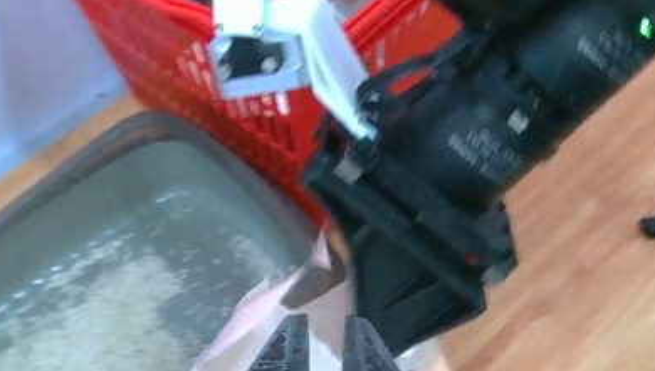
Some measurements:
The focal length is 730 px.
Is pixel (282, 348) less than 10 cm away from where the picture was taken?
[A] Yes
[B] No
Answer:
[B]
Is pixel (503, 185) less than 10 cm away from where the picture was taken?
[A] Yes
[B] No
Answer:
[B]
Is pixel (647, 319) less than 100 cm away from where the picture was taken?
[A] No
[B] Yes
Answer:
[B]
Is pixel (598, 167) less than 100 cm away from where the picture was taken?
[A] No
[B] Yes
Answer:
[B]
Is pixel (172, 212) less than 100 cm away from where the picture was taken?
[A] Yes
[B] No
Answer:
[A]
